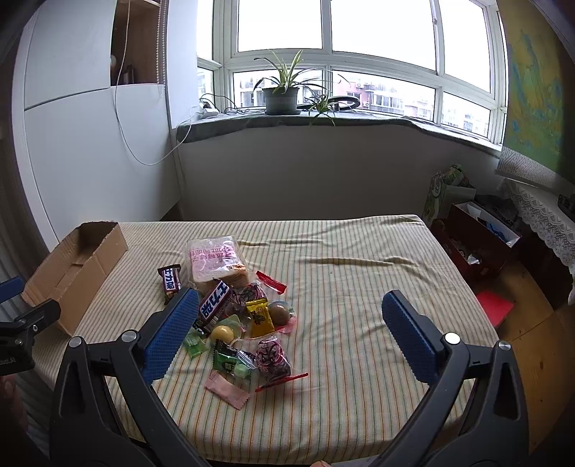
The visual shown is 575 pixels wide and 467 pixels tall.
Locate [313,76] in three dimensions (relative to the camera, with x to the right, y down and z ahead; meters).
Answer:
(0.172, -1.016, 1.243)

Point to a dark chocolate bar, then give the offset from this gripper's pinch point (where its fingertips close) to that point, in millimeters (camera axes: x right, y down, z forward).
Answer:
(171, 280), offset (-178, 45, 165)

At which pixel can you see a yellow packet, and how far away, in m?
(260, 318), 0.246 m

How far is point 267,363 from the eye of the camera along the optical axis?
184 millimetres

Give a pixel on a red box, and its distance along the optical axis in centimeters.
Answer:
[478,244], 55.6 centimeters

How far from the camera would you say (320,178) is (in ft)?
2.68

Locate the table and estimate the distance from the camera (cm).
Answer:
(359,287), 30.6 cm

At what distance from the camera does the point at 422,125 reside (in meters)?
0.71

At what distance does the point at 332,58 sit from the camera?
113.8cm

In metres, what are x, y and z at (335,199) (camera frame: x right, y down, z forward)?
(0.184, -0.109, 0.856)

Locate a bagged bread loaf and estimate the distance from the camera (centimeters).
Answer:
(216, 264), 29.9 centimeters

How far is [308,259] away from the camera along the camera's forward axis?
1.189 feet

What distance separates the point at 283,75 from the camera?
70.6 cm

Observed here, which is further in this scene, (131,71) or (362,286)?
(131,71)

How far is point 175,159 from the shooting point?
2.654 ft

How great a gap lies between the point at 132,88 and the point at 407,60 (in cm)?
168.7

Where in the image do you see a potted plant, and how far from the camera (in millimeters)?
(282, 95), 736 millimeters

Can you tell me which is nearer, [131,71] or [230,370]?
[230,370]

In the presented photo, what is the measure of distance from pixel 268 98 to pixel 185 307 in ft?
2.80

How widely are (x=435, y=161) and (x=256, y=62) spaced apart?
4.107ft

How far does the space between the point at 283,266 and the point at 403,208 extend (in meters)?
0.74

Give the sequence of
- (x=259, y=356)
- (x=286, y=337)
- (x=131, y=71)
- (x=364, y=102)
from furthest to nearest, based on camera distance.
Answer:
1. (x=364, y=102)
2. (x=131, y=71)
3. (x=286, y=337)
4. (x=259, y=356)

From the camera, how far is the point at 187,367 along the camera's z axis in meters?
0.20
